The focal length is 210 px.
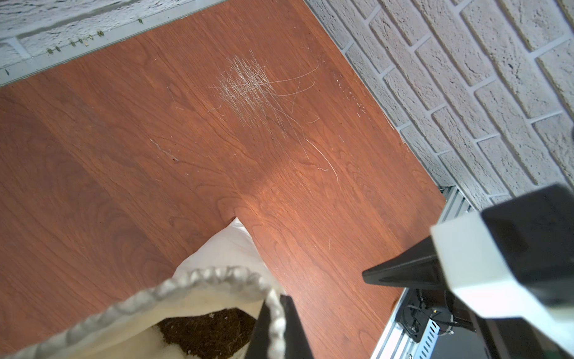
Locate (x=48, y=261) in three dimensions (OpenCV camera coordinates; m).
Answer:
(-0.308, 0.098, 0.254)

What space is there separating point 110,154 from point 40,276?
0.551 feet

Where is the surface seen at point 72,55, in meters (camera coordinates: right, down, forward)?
(-0.337, -0.183, 0.320)

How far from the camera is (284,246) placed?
38.5 centimetres

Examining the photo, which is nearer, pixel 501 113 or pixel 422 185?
pixel 501 113

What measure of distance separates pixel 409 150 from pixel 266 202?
43.1 centimetres

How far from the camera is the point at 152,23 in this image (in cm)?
38.5

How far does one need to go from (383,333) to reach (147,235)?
0.480m

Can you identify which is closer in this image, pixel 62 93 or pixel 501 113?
pixel 62 93

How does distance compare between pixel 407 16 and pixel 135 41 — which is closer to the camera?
pixel 135 41

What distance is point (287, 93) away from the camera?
0.466m

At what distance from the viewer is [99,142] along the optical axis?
306 millimetres

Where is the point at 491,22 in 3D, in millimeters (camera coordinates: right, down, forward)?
(368, -266, 400)

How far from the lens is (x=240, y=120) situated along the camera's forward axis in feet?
1.332

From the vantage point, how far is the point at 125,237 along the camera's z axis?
11.50 inches

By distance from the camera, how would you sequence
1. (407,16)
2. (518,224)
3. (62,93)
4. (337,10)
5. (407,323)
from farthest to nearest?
(337,10) > (407,16) > (407,323) > (62,93) > (518,224)

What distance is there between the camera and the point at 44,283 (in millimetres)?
248

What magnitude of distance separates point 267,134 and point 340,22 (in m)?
0.386

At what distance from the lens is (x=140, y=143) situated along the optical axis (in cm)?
32.8

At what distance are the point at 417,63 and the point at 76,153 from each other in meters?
0.684

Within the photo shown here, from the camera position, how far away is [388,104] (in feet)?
1.996

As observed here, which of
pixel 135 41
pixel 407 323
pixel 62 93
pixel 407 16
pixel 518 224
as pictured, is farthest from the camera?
pixel 407 16

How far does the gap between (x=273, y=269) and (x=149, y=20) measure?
0.483 meters
